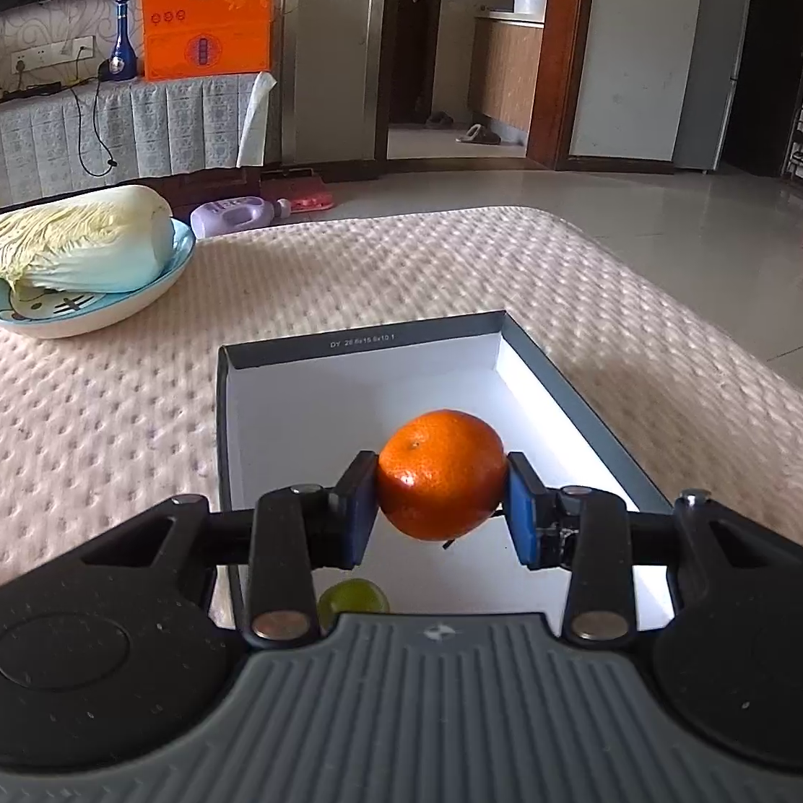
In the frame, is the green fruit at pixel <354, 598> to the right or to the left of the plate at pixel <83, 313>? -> right
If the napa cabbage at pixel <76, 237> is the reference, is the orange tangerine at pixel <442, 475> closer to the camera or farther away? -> closer
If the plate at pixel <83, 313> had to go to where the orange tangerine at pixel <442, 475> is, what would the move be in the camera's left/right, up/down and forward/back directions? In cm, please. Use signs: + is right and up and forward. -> [24.6, -5.1, -18.1]
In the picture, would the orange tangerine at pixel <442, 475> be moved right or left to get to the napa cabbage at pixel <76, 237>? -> left
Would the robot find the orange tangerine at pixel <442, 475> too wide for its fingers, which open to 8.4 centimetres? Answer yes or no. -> no
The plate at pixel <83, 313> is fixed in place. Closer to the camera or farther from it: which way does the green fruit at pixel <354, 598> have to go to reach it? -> farther
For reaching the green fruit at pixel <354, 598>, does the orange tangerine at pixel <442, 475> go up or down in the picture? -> down
